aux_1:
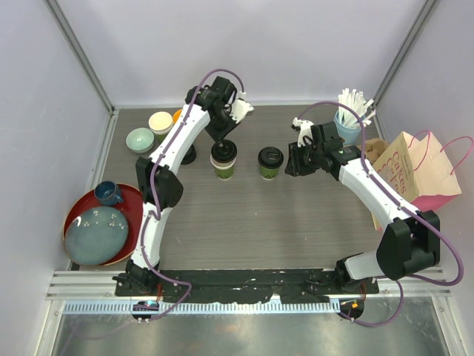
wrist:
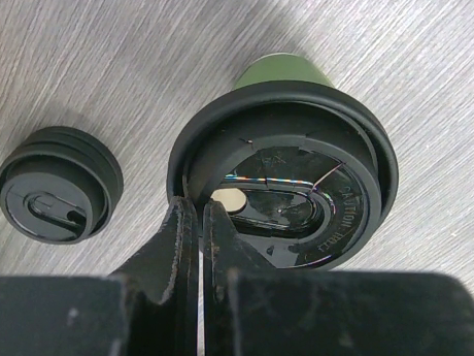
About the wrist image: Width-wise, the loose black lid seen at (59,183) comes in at 91 millimeters.
